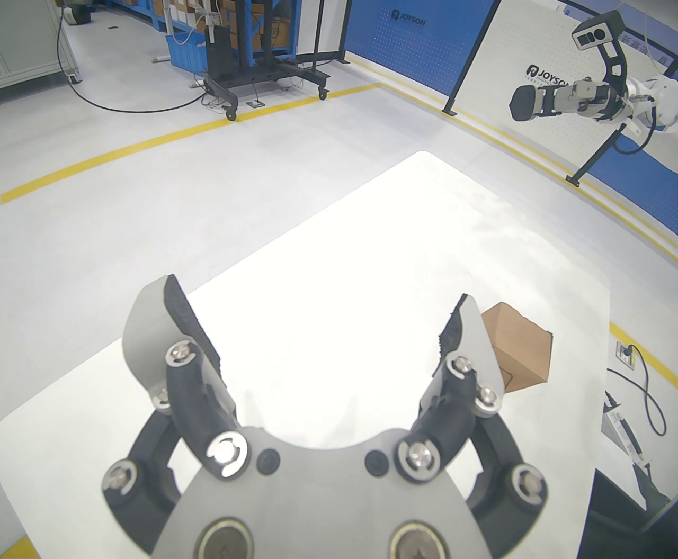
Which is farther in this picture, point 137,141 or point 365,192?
point 137,141

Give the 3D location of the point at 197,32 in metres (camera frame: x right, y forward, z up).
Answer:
(-1.098, 2.030, 2.190)

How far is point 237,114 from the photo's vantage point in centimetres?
188.9

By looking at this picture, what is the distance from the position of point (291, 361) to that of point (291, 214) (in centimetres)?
114.5

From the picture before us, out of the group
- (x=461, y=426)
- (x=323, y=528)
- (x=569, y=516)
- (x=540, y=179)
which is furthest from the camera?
(x=540, y=179)

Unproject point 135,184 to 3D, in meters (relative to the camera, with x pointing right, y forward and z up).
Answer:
(-1.009, 1.311, 0.535)

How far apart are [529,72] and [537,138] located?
59.3 cm

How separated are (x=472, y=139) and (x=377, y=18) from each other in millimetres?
1712

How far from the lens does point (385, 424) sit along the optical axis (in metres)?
0.30

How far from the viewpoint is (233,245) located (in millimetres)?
1180

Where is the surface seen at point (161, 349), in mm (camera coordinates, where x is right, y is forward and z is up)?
(-55, 85, -22)

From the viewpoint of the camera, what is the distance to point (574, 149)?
215.6cm

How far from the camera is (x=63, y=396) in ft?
0.81

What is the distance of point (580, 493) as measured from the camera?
300mm

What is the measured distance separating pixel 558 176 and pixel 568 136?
0.37 m

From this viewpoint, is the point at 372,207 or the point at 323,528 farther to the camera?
the point at 372,207

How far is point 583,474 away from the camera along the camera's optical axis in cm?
31.6

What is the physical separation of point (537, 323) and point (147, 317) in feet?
1.94

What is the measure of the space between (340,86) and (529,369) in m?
3.16

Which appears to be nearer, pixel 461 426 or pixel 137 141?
pixel 461 426

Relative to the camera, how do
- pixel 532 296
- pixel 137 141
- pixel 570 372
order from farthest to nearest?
pixel 137 141 → pixel 532 296 → pixel 570 372

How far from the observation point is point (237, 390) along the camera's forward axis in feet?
0.96

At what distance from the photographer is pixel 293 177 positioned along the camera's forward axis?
1.55 meters
